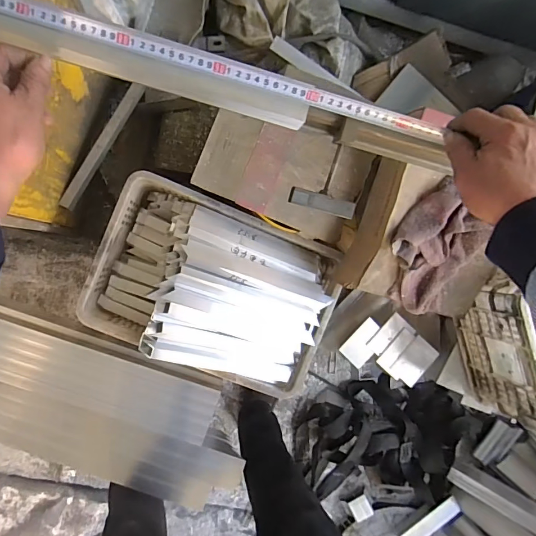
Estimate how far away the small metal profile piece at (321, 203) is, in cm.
46.1
